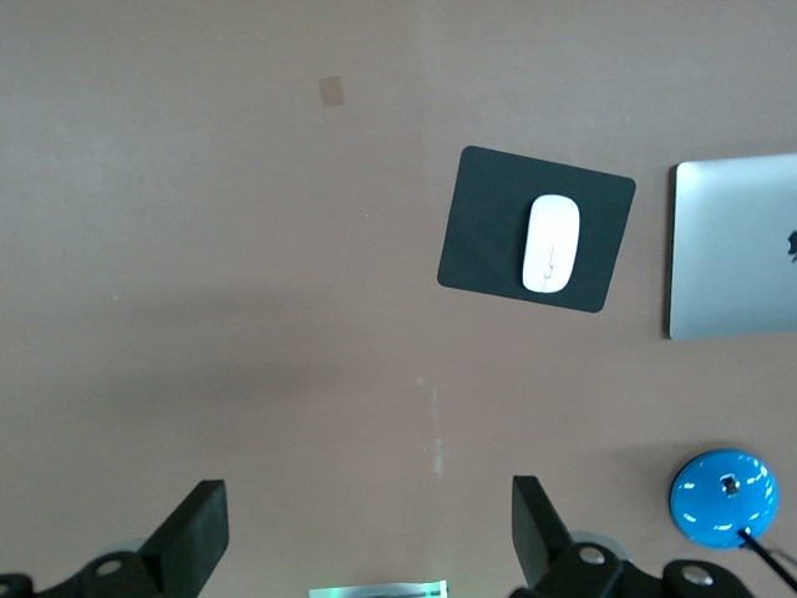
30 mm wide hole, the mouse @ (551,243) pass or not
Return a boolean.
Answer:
False
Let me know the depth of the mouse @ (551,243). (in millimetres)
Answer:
Somewhere near 552 mm.
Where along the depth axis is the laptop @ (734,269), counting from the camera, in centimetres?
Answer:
Close to 57.4 cm.
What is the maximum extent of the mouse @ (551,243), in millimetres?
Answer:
It's 114 mm long.
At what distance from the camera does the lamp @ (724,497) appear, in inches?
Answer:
Its depth is about 24.7 in.
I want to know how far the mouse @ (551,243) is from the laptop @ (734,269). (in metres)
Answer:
approx 0.231 m
